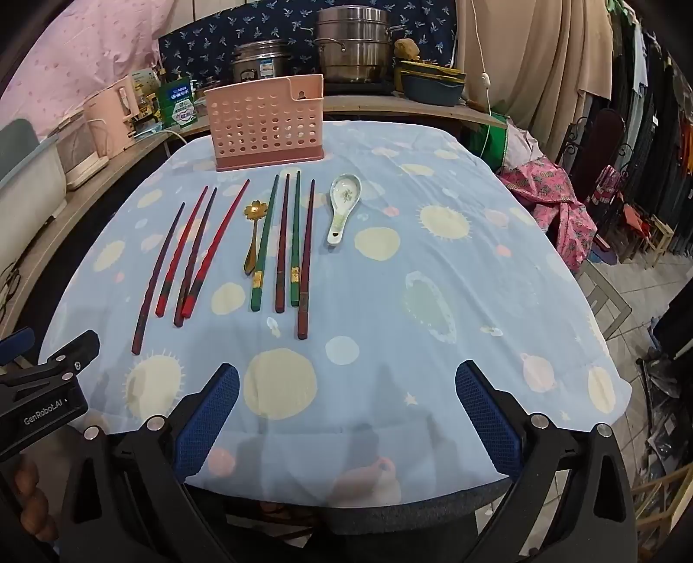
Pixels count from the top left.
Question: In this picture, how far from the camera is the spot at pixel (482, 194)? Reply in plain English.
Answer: The distance from the camera to the spot at pixel (482, 194) is 0.343 m.

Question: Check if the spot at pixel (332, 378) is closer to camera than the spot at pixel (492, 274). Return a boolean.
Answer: True

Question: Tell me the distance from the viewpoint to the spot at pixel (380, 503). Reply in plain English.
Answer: The spot at pixel (380, 503) sits 0.121 m from the camera.

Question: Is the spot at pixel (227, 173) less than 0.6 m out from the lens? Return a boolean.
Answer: True

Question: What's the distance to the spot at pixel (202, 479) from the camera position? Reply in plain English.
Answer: Along the camera's viewing axis, the spot at pixel (202, 479) is 0.122 m out.

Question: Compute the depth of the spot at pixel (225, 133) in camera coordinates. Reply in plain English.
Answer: Measured from the camera, the spot at pixel (225, 133) is 0.336 m away.

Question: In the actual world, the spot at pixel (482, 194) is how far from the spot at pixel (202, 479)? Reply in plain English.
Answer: The spot at pixel (202, 479) lies at a distance from the spot at pixel (482, 194) of about 0.451 m.

